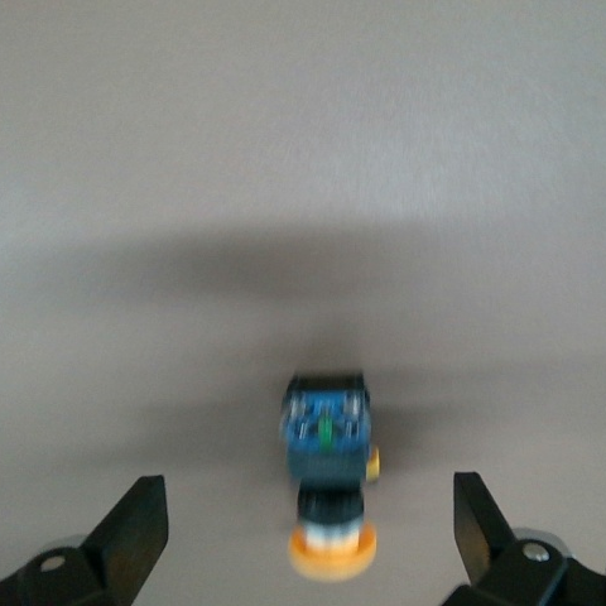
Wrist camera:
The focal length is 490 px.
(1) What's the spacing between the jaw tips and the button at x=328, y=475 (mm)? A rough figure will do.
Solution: Around 38mm, I'd say.
